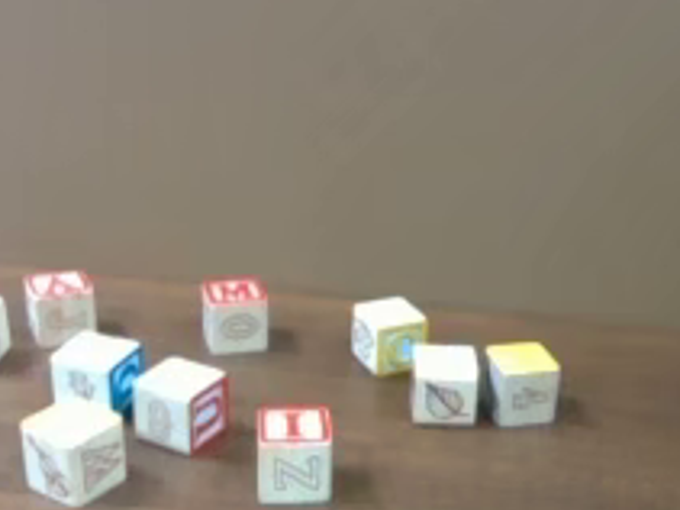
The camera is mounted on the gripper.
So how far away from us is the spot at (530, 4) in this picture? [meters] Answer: 0.571
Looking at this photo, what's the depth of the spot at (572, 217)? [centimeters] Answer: 61.0
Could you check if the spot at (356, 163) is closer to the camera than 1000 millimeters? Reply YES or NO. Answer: YES
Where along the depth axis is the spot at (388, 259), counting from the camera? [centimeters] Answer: 64.1
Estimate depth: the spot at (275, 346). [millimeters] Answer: 587
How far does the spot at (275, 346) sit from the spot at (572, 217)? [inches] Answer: 7.4
